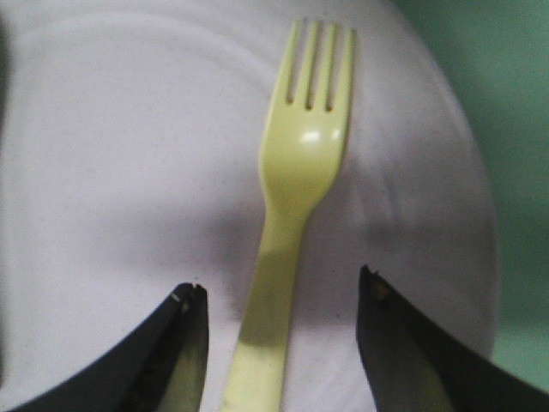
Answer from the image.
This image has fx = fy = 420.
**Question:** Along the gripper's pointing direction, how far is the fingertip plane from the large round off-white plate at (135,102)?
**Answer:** About 42mm, forward only.

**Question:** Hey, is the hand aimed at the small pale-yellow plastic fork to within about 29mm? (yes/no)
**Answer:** No.

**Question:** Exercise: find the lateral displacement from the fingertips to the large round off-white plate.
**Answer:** Looks like 48mm to the left.

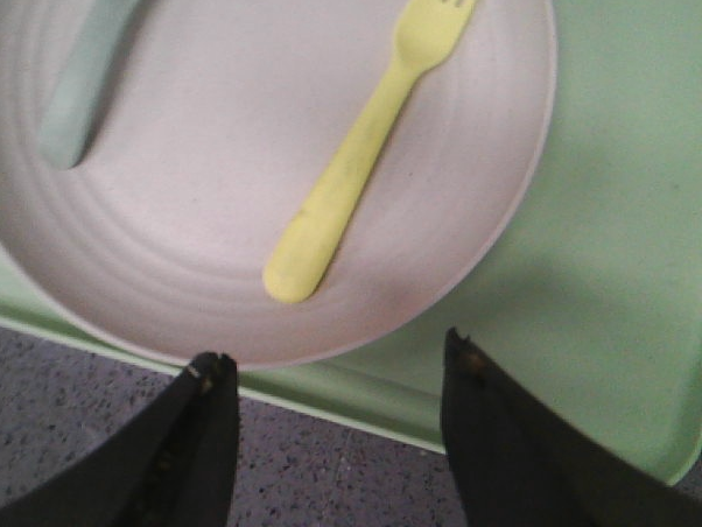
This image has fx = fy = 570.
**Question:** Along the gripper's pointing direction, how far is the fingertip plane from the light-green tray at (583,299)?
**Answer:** About 119mm, forward only.

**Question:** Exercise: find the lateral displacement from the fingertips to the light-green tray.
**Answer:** Looks like 104mm to the right.

